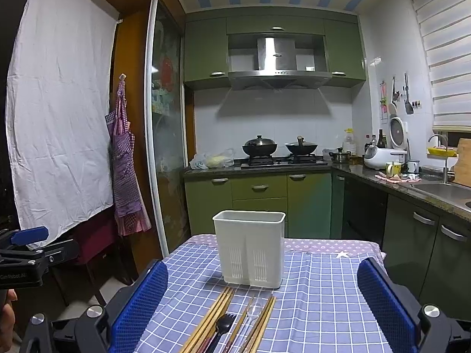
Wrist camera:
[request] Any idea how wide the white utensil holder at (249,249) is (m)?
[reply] 0.15m
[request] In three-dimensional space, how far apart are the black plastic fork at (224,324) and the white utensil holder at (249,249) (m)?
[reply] 0.16m
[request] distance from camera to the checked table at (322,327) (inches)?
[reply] 14in
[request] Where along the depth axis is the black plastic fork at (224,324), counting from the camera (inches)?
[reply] 15in
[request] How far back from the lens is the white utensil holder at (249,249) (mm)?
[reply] 474mm
